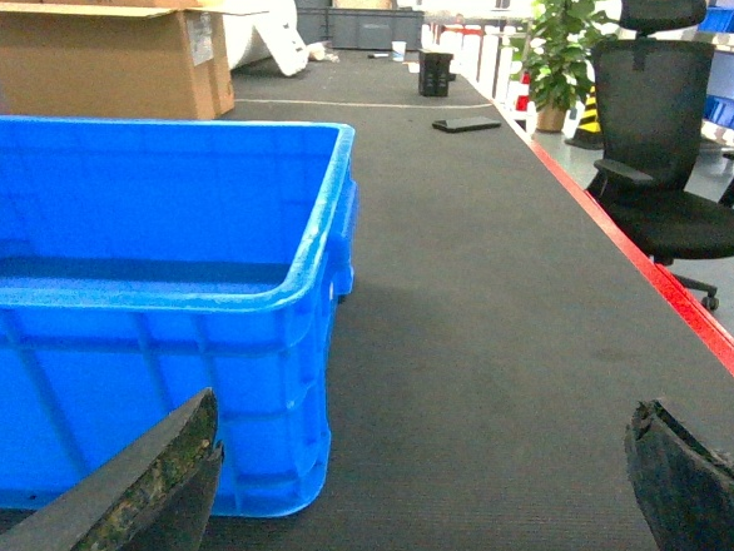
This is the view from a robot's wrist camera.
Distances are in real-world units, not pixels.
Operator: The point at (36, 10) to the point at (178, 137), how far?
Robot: Roughly 835 mm.
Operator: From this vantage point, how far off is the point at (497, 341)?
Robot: Roughly 482 mm.
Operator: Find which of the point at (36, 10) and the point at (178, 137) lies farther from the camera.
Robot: The point at (36, 10).
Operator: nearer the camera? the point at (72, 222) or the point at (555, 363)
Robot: The point at (555, 363).
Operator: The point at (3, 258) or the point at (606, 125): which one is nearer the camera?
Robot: The point at (3, 258).
